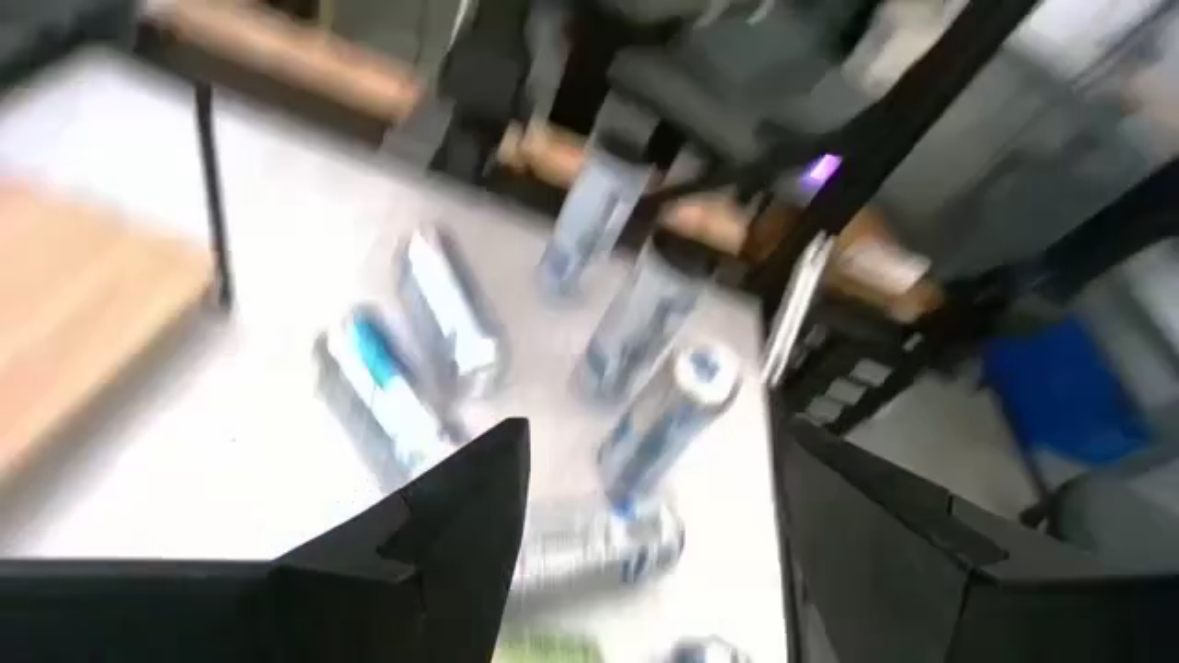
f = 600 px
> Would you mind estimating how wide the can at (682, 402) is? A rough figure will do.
That'd be about 49 millimetres.
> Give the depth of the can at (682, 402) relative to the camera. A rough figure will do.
About 396 millimetres from the camera.
